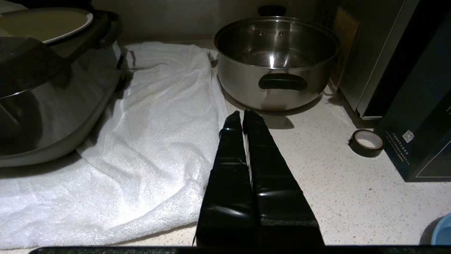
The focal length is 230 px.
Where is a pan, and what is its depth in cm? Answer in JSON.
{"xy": [276, 60], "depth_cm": 56.2}
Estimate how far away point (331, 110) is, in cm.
47.4
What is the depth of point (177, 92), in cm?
52.5
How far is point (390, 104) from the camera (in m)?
0.385
